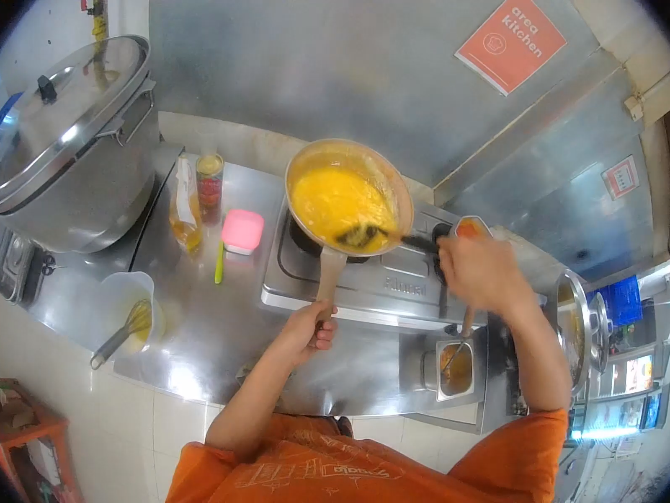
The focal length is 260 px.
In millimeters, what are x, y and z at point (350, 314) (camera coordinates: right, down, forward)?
(39, 161, 647)

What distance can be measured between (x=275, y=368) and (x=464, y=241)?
0.307 meters

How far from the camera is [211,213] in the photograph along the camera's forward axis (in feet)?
2.191

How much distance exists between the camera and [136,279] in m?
0.358

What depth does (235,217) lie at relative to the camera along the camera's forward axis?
2.027 feet

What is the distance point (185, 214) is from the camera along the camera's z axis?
1.333 feet

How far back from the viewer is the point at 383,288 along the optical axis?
2.115ft

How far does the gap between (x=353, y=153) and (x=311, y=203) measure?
7.63 inches

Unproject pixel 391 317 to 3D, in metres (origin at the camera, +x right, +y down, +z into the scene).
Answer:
(0.149, 0.174, 0.656)

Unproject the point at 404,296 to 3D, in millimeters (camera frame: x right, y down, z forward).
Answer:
(183, 116, 650)

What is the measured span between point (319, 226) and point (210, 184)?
30.1 cm

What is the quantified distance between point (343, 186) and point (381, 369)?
0.517 meters

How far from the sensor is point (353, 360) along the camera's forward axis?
0.659 metres

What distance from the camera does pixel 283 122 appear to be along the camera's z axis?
0.779 meters

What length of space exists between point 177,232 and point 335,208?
0.389 m

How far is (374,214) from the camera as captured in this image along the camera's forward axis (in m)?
0.609

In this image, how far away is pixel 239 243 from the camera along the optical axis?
60.5 cm
